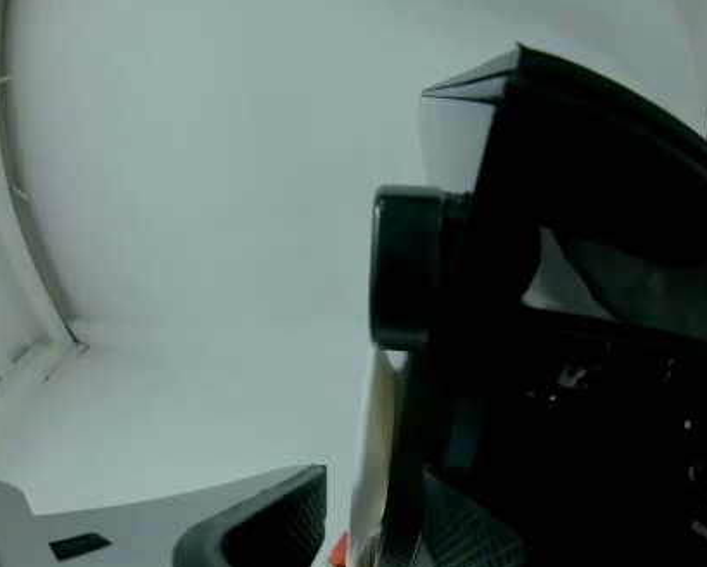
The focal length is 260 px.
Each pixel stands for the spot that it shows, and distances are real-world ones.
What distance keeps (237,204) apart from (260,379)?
593mm

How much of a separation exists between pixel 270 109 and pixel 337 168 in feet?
0.738

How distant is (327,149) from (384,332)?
2.182 ft

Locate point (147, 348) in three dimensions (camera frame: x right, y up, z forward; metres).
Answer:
(-0.933, -0.248, 1.005)

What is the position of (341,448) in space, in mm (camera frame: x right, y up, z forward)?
(-44, -482, 673)

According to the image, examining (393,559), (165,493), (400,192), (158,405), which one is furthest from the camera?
(158,405)

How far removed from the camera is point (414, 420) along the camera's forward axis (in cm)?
8.6

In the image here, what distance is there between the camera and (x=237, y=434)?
28.12 inches

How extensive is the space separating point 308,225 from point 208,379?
69.8cm

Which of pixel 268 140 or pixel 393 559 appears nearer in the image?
pixel 393 559

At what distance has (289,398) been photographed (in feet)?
2.703

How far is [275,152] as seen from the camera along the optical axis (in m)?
0.648

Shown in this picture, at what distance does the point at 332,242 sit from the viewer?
72.6 centimetres

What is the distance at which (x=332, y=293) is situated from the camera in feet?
2.577

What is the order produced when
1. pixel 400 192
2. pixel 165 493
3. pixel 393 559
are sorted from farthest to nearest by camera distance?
pixel 165 493 > pixel 393 559 > pixel 400 192

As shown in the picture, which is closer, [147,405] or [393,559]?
[393,559]

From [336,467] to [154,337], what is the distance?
3.029 ft

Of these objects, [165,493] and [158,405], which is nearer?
[165,493]

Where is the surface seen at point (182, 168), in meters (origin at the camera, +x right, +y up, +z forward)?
(-0.487, 0.345, 0.686)

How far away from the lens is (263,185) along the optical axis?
686 mm

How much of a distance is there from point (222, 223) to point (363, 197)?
1.355 feet

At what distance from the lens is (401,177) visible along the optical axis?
635 millimetres

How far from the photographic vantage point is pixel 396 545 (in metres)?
0.087
